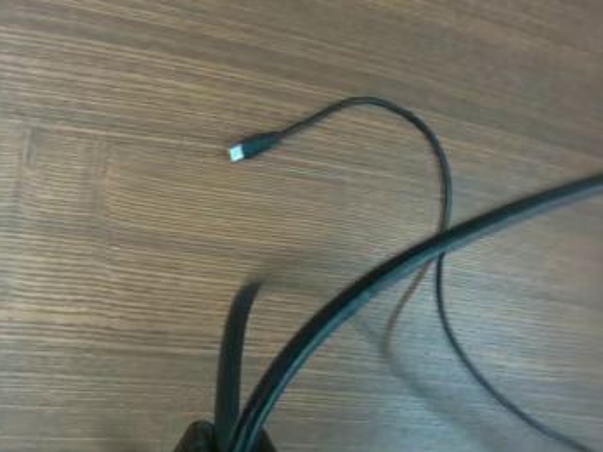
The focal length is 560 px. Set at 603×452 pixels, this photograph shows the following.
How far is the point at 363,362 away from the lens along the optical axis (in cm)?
32.4

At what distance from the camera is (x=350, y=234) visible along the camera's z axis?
325 millimetres

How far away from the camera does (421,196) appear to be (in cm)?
34.4

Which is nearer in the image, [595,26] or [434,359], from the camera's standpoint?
[434,359]

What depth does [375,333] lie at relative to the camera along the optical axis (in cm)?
32.8

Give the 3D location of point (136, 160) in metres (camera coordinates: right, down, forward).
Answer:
(-0.083, -0.033, 0.277)

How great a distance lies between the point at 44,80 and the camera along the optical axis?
261 mm

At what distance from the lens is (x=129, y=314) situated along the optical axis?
0.272 m

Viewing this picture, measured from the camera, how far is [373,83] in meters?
0.334

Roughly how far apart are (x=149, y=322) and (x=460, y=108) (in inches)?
8.84

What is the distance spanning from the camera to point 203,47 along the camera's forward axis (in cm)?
29.5

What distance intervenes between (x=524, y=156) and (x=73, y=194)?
275 mm

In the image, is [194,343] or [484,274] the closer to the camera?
[194,343]

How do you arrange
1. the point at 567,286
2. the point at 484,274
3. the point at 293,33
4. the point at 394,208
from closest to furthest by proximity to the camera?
the point at 293,33
the point at 394,208
the point at 484,274
the point at 567,286

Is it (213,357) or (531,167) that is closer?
(213,357)

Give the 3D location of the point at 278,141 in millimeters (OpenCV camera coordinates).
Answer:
(-13, -46, 309)

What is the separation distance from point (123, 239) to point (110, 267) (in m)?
0.015

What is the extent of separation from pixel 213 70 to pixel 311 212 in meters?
0.092

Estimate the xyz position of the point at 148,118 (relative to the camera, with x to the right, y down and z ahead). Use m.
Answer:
(-0.078, -0.054, 0.281)

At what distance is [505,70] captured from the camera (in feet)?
1.224

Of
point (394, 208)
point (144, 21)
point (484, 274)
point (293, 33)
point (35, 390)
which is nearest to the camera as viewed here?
point (35, 390)

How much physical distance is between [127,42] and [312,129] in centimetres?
10.8

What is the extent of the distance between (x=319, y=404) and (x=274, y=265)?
0.269 ft
